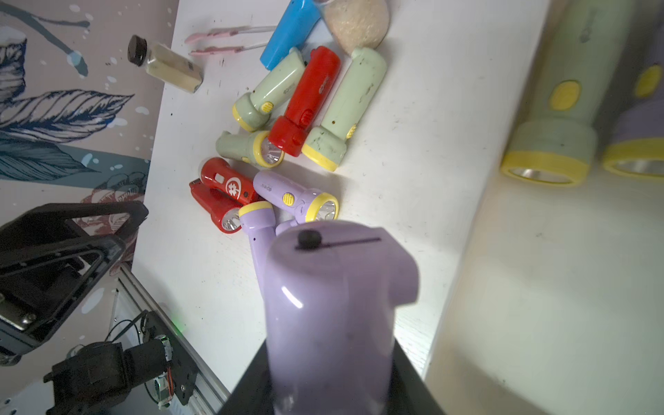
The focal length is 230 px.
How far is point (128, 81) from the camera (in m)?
0.551
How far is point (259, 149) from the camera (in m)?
0.300
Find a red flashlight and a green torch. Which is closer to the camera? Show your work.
Red flashlight: at (287, 137), depth ~ 28.0 cm
Green torch: at (323, 149), depth ~ 24.7 cm
Comparison: 24.7 < 28.0
Closer to the camera: green torch
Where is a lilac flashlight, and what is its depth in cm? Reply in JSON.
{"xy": [312, 205], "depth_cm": 24.7}
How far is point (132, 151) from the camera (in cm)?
59.3
